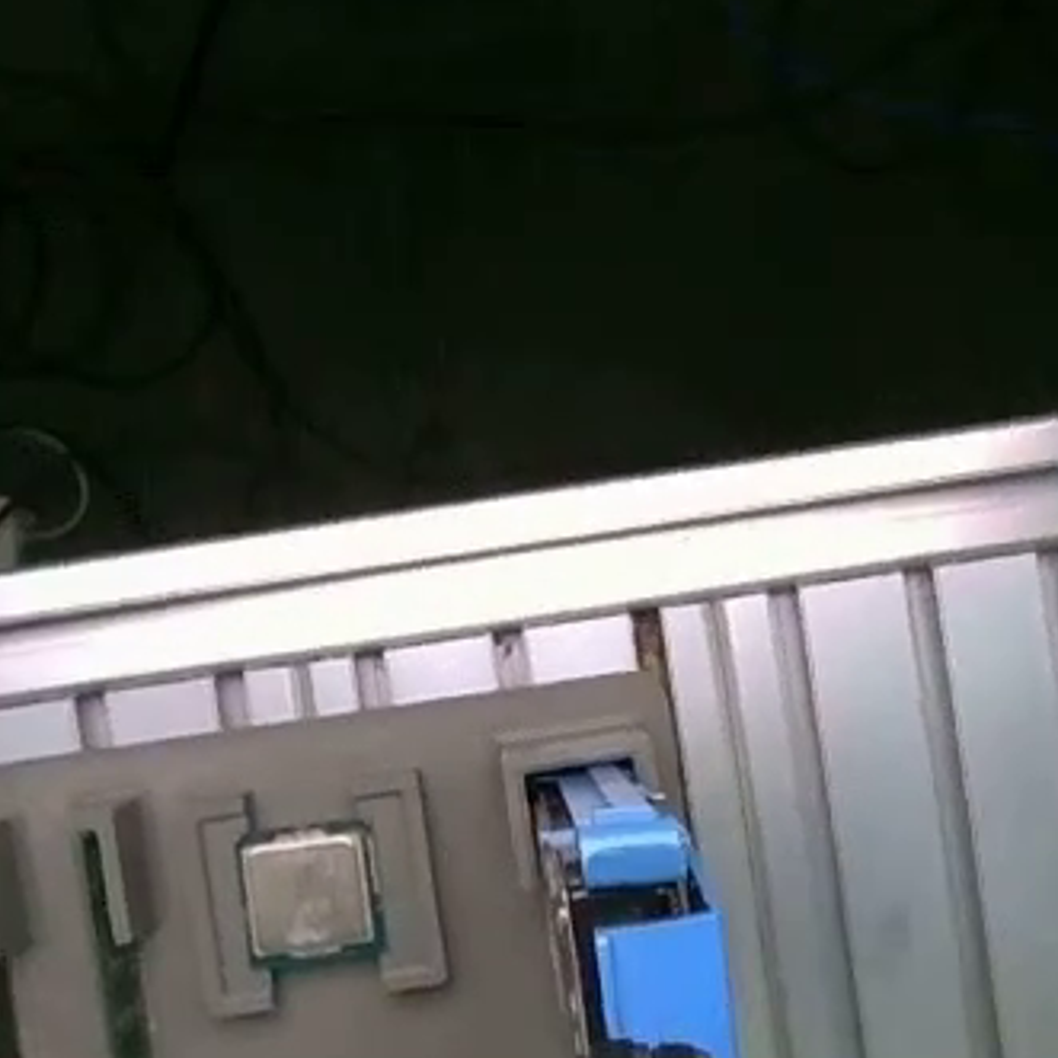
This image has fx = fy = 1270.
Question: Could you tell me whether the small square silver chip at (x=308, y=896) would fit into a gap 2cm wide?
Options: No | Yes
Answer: No

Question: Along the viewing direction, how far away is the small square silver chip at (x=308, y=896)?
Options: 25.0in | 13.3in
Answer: 13.3in

